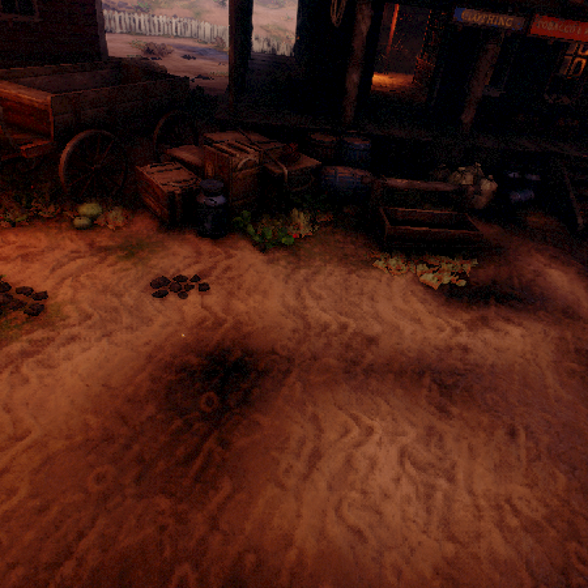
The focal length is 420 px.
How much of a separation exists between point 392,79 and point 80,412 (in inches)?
559

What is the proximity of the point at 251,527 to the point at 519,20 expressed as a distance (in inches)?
340

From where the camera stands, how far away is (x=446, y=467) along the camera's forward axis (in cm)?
354

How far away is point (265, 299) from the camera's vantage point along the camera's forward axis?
16.8 ft

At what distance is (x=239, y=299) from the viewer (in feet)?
16.8

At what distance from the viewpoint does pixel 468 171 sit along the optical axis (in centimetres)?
815

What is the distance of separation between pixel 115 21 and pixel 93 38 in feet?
57.3

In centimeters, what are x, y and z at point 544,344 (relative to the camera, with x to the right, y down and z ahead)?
(303, 60, 491)

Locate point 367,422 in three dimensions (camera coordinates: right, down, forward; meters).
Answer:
(0.68, 1.15, 3.82)

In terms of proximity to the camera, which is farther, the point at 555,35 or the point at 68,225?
the point at 555,35

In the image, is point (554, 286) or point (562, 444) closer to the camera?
point (562, 444)

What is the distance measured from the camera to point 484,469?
11.6 feet

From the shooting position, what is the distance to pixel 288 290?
5328 millimetres

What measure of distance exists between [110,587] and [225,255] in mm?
3877

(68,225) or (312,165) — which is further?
(312,165)

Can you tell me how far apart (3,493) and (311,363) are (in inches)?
103

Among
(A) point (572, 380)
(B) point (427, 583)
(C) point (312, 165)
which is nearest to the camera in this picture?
(B) point (427, 583)

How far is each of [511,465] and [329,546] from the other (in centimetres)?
176

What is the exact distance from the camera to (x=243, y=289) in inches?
207

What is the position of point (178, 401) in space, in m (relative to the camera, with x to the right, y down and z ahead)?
(-1.02, 0.95, 3.88)

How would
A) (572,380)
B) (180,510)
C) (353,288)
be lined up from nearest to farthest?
(180,510)
(572,380)
(353,288)

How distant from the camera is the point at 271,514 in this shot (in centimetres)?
316

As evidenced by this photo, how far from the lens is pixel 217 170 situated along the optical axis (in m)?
6.18
